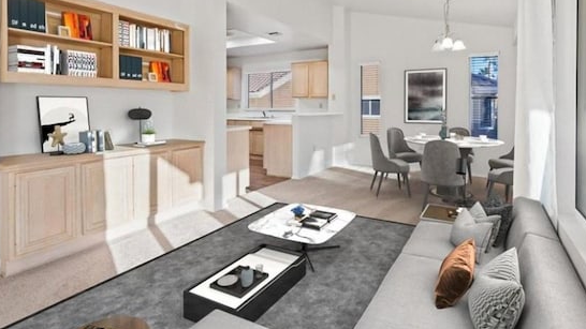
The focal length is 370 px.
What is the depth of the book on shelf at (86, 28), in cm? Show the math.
Opposite edges: (84, 14), (86, 39)
Physical size ≈ 22.4 cm
Size in pixels = √((86 − 84)² + (39 − 14)²) = 25 px
Depth = focal length × physical size ÷ size in pixels = 370 × 22.4 ÷ 25 = 331.5 cm
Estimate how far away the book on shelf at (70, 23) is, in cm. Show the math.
Opposite edges: (69, 11), (71, 37)
Physical size ≈ 22.6 cm
Size in pixels = √((71 − 69)² + (37 − 11)²) = 26 px
Depth = focal length × physical size ÷ size in pixels = 370 × 22.6 ÷ 26 = 321.6 cm
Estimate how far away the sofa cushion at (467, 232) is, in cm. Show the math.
Opposite edges: (452, 223), (489, 241)
Physical size ≈ 24.9 cm
Size in pixels = √((489 − 452)² + (241 − 223)²) = 41 px
Depth = focal length × physical size ÷ size in pixels = 370 × 24.9 ÷ 41 = 224.7 cm
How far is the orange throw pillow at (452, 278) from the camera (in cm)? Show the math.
Opposite edges: (465, 240), (449, 307)
Physical size ≈ 29.6 cm
Size in pixels = √((465 − 449)² + (307 − 240)²) = 69 px
Depth = focal length × physical size ÷ size in pixels = 370 × 29.6 ÷ 69 = 158.7 cm
